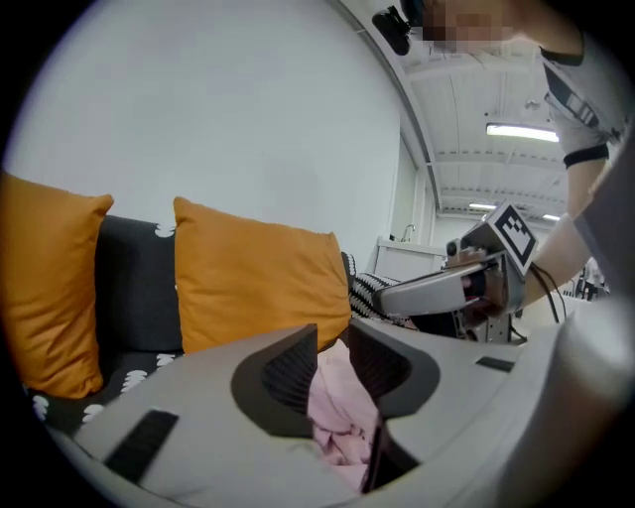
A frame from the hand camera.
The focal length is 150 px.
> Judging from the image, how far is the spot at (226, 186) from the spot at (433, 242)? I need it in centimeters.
545.1 centimeters
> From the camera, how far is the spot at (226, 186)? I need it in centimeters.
36.9 centimeters
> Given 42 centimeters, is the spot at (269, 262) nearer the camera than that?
yes
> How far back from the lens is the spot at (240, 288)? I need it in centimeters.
22.5 centimeters
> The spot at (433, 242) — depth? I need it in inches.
164.5 inches
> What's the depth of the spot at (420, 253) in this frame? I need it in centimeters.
93.4 centimeters
